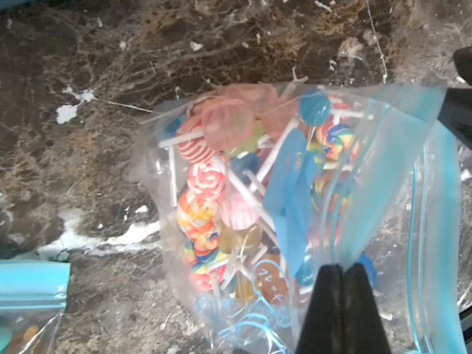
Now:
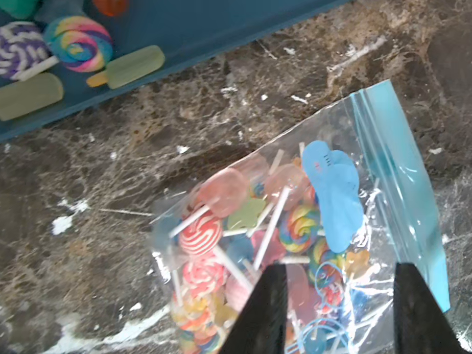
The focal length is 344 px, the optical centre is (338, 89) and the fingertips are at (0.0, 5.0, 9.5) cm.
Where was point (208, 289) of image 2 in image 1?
[214, 196]
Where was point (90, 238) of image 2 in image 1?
[95, 131]
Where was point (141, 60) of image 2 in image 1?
out of view
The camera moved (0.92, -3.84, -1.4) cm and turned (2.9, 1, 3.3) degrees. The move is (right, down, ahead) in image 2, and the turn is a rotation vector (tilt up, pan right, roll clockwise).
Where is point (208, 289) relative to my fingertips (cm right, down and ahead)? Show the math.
Same point in image 1: (214, 196)
Lens distortion: small, but non-square pixels can throw off triangulation
Estimated depth: about 17.8 cm
Right of the camera: about -6.7 cm
Down from the camera: about 9.7 cm
From the fingertips = (right, down, depth) - fingertips = (-6.7, 9.7, 17.8) - (0.0, 5.0, 9.5) = (-6.7, 4.7, 8.3) cm
Would closing now pinch that exact spot? no
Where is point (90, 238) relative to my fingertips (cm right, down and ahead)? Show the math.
Same point in image 1: (95, 131)
Lens distortion: small, but non-square pixels can throw off triangulation
Estimated depth: about 18.0 cm
Right of the camera: about -13.1 cm
Down from the camera: about 7.3 cm
From the fingertips = (right, down, depth) - fingertips = (-13.1, 7.3, 18.0) - (0.0, 5.0, 9.5) = (-13.1, 2.3, 8.5) cm
Would closing now pinch that exact spot? no
